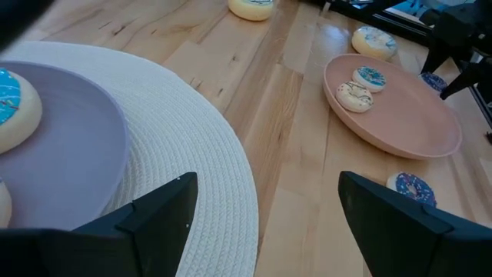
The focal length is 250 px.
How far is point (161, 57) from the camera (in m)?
0.31
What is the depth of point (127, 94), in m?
0.25
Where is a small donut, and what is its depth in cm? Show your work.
Position in the image: (354, 97)
Edge pixels: (342, 84), (367, 110)
Apparent size = √((367 − 342)² + (110 − 84)²) = 36 px
True size ≈ 4.6 cm
Depth = focal length × true size ÷ apparent size = 250 × 4.6 ÷ 36 = 31.9 cm
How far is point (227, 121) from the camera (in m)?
0.27
